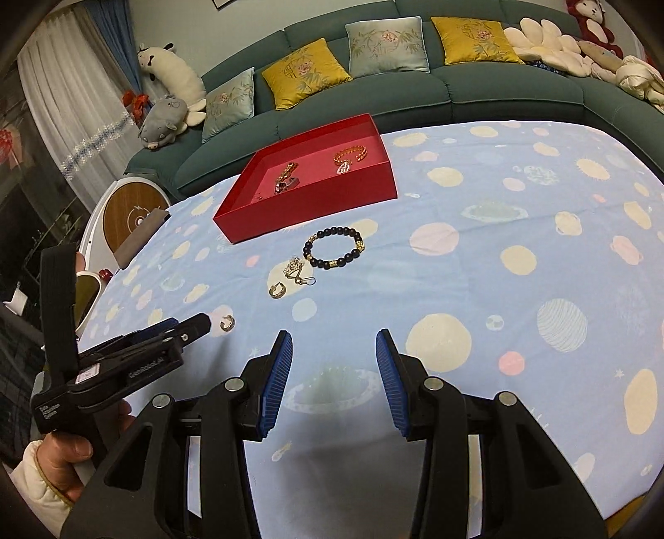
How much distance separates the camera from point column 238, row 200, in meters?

Depth: 0.382 meters.

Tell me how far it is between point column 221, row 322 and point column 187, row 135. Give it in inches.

The distance is about 61.3 inches.

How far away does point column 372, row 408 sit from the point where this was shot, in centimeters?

The camera is 15.1 centimeters from point column 372, row 408.

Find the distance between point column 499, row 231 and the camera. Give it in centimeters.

Close to 20.4 centimeters.

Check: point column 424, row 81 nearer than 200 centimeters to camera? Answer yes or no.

yes

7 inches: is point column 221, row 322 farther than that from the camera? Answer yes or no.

yes

